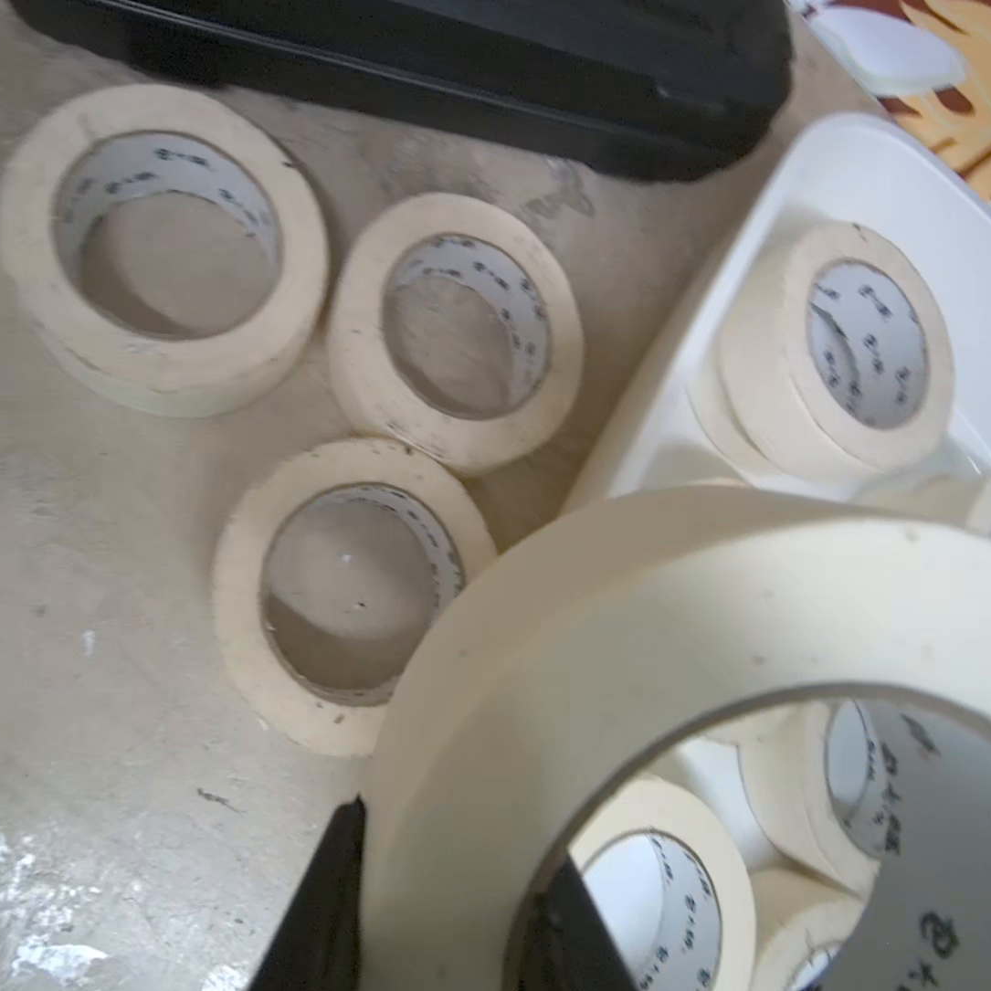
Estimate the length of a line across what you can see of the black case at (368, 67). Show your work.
Real size ≈ 30.3 cm
Edge pixels: (140, 67), (789, 67)
Size in the image = 789 − 140 = 649 px
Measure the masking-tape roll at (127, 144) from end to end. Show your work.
Real size ≈ 11.8 cm
Edge pixels: (75, 376), (246, 121)
Size in the image = √((246 − 75)² + (376 − 121)²) = 307 px
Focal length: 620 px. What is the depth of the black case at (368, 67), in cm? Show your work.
Distance = focal length × real size ÷ size in the image = 620 × 30.3 ÷ 649 = 28.9 cm
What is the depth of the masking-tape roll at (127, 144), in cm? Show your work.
Distance = focal length × real size ÷ size in the image = 620 × 11.8 ÷ 307 = 23.8 cm
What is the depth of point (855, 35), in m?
0.466
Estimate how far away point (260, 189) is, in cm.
24.7
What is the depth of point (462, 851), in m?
0.068
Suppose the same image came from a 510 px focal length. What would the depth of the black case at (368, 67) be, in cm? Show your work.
Distance = focal length × real size ÷ size in the image = 510 × 30.3 ÷ 649 = 23.8 cm
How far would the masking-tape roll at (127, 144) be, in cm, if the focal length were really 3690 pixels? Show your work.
Distance = focal length × real size ÷ size in the image = 3690 × 11.8 ÷ 307 = 141.8 cm
